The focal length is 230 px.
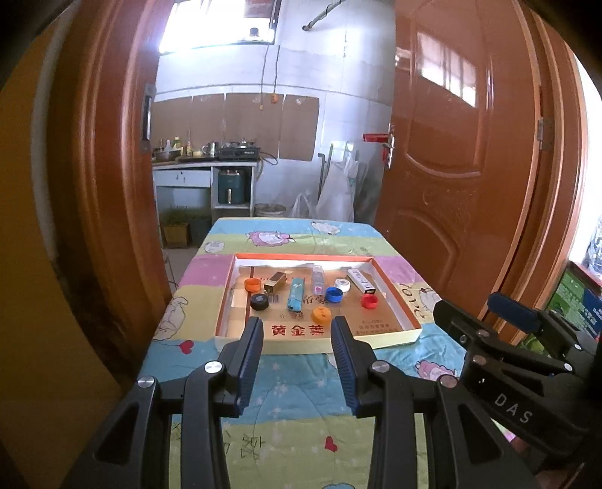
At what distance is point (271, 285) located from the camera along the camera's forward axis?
1.255 ft

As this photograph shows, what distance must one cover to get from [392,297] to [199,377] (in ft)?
1.289

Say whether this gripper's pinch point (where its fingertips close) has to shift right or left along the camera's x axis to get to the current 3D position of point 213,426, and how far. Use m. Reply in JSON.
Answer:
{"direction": "left", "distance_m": 0.025}

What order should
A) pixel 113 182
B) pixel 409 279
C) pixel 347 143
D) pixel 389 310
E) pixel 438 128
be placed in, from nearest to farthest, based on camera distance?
1. pixel 113 182
2. pixel 389 310
3. pixel 409 279
4. pixel 438 128
5. pixel 347 143

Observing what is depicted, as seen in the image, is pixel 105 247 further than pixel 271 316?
No

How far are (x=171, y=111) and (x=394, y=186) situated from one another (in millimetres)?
2147

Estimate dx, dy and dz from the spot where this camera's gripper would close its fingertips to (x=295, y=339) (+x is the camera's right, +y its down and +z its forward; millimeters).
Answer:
(-5, 62, 148)

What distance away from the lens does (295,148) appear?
6.619 ft

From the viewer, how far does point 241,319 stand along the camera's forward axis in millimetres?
337

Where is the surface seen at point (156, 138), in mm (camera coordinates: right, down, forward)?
(-1438, -1254, 1750)

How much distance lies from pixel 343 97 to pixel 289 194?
45.34 inches

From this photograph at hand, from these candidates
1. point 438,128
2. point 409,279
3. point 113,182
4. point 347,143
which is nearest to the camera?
point 113,182

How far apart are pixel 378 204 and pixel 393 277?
2.720 feet

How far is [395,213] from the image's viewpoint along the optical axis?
3.418 ft

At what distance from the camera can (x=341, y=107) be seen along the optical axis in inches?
72.96

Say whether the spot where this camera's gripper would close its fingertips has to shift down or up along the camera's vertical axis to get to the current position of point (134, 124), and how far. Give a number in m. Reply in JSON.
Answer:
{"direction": "up", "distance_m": 0.200}

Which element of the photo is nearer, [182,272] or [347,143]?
[182,272]

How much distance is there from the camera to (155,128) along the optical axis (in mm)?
1700

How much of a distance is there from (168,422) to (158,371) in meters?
0.228

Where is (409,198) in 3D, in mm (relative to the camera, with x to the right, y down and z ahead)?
(493, -289, 924)

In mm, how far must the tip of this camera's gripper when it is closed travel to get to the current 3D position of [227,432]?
169

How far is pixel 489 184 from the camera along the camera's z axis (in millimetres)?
483

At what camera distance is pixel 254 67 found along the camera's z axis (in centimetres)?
157.3

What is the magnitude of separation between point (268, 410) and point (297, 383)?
0.052 metres

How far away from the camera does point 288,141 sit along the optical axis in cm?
198.0

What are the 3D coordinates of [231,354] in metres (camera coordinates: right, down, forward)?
(-0.028, 0.038, 0.088)

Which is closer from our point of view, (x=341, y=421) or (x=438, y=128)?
(x=341, y=421)
